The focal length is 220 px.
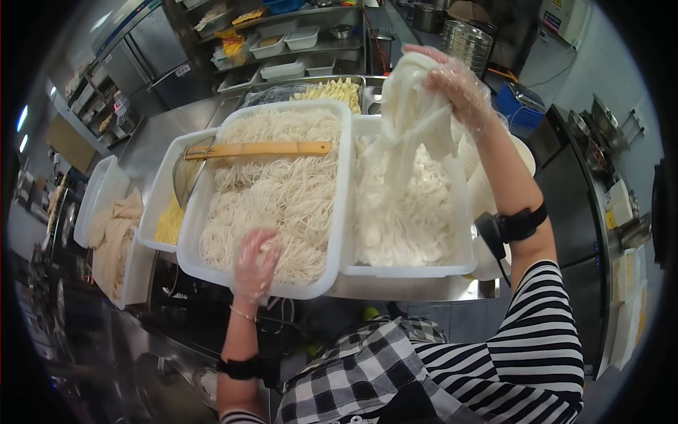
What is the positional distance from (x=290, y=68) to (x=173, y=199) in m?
1.610

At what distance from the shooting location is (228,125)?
584 millimetres

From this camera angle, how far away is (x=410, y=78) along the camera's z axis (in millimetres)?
224

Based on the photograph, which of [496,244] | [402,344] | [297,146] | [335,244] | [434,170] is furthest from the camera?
[434,170]

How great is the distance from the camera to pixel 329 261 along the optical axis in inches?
16.11

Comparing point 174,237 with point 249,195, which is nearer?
point 249,195

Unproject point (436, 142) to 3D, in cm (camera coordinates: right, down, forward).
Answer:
(13.7, -10.0, 27.4)

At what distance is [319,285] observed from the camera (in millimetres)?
400

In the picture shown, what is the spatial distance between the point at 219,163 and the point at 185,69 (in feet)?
5.605

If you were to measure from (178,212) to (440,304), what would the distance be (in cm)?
152.0

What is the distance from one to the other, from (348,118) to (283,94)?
53.2 centimetres

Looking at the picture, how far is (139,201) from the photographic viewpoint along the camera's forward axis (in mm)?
714

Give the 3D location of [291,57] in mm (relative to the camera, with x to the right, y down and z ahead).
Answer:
(-430, -1395, 1562)

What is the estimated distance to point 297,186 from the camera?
476mm

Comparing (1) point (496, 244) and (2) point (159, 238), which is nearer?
(1) point (496, 244)

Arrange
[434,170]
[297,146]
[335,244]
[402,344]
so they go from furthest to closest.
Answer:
[434,170] > [297,146] > [335,244] > [402,344]

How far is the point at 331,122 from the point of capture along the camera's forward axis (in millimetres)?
546

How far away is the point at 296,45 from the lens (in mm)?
1461

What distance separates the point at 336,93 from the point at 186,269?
0.822 meters

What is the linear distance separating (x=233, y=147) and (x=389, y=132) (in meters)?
0.398

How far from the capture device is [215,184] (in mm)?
547

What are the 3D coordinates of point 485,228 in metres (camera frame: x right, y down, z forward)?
(0.206, 0.022, 0.255)
